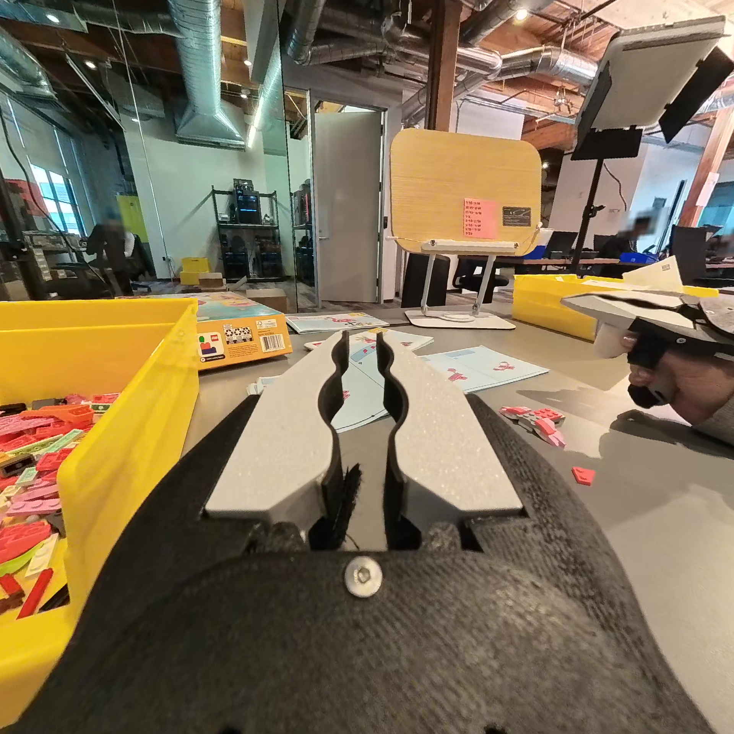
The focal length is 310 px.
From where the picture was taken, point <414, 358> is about 11 centimetres away.
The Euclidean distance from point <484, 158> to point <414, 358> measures 72 centimetres.
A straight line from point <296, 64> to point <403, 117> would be 153 centimetres long.
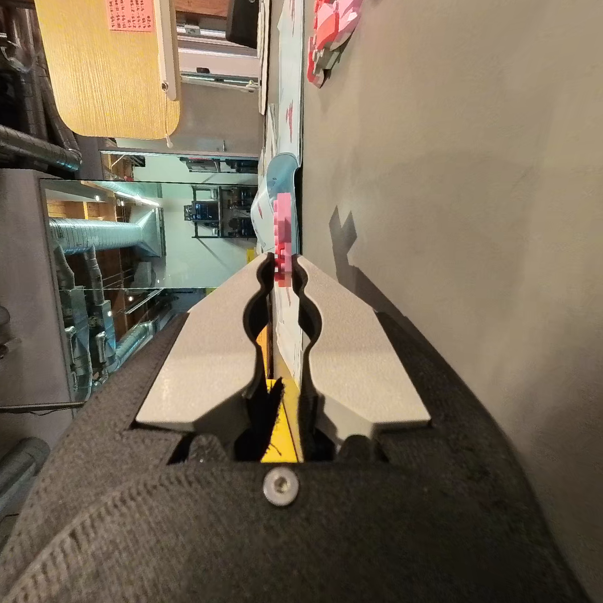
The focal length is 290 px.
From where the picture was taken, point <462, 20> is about 7 centimetres away.
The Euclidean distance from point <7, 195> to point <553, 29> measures 344 centimetres.
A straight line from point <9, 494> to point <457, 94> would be 378 centimetres long.
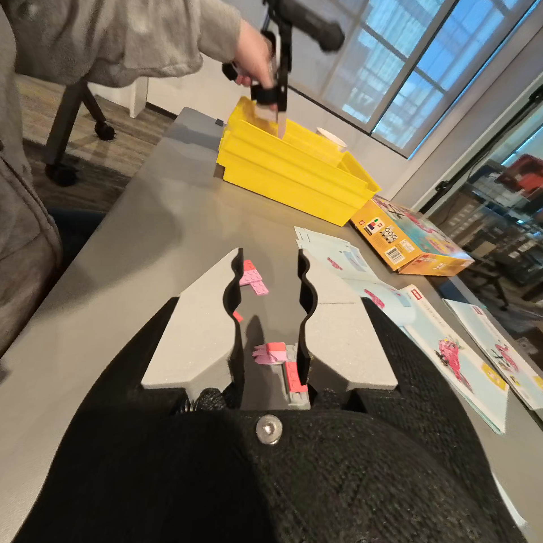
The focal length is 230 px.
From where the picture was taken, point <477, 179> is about 294 centimetres away.
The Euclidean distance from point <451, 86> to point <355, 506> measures 389 centimetres.
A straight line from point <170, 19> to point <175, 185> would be 21 centimetres long.
